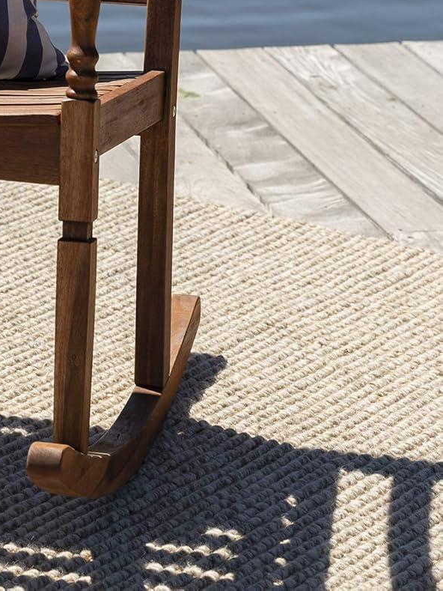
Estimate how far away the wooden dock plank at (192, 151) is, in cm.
481.5
